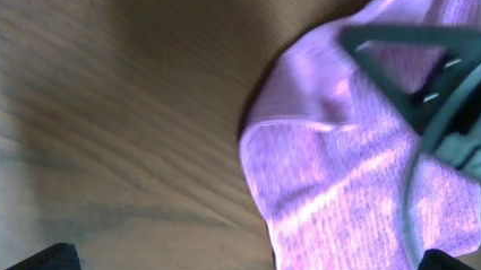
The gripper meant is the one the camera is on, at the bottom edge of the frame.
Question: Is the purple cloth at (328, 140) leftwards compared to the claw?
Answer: no

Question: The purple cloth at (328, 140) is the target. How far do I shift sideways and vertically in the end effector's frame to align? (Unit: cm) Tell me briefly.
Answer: Move 6 centimeters to the right and 5 centimeters down.

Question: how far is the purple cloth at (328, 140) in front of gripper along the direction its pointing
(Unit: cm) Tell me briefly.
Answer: The purple cloth at (328, 140): 17 centimeters.

